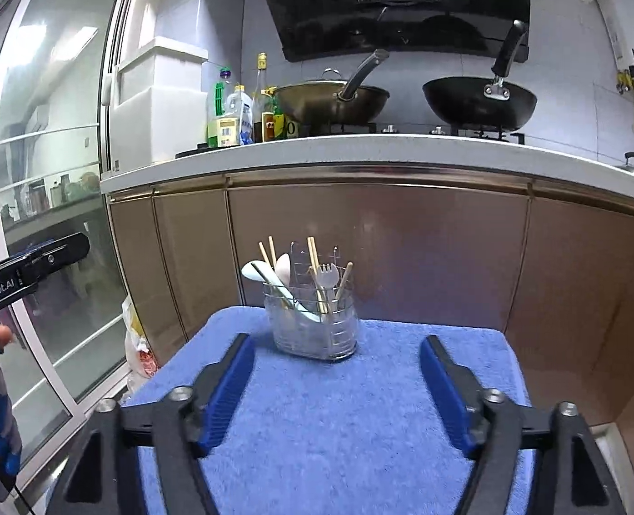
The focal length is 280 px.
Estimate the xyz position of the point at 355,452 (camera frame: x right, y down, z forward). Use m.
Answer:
(0.040, 0.226, 0.266)

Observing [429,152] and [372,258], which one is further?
[372,258]

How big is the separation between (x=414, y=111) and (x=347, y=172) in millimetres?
623

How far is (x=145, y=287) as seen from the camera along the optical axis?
2.529 ft

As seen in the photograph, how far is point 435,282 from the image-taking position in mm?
463

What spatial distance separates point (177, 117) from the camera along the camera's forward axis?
0.629m

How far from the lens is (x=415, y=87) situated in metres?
0.815

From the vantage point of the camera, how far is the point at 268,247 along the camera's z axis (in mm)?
553

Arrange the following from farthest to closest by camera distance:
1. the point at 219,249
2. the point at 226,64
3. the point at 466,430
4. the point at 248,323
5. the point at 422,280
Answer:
the point at 226,64 → the point at 219,249 → the point at 248,323 → the point at 422,280 → the point at 466,430

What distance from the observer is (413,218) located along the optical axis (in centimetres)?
43.8

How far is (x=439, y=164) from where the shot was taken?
1.283 ft

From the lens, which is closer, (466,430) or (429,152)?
(466,430)

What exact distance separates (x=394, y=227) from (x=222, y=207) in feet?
1.142

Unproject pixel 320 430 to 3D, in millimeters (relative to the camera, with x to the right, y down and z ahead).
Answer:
(1, 215, 303)

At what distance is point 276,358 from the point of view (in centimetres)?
44.3

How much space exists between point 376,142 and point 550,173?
11.62 inches

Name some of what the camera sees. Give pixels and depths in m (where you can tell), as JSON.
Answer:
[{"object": "pale fork", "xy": [326, 275], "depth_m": 0.345}, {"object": "clear utensil holder", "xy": [314, 330]}, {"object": "blue towel", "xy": [336, 432], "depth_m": 0.298}, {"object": "counter", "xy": [376, 148], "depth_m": 0.412}]

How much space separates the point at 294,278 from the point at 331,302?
0.080 m
